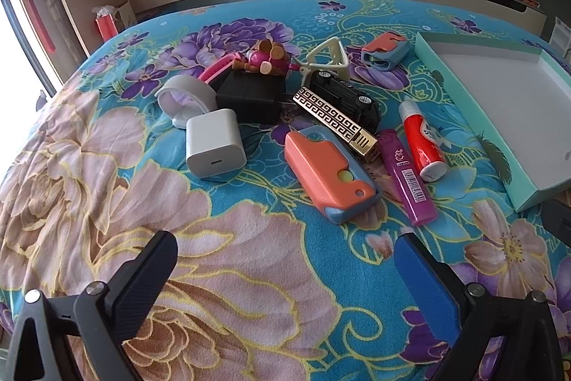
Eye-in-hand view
[request] Which way, left or right in the camera view, would the purple lighter located at (421, 210) need to slide to close the horizontal gap with the white charger block located at (214, 138)?
[reply] left
[request] From the camera's view, does putting your hand on the left side of the purple lighter located at (421, 210) and pushing move the purple lighter located at (421, 210) toward the white charger block located at (214, 138)?
[reply] no
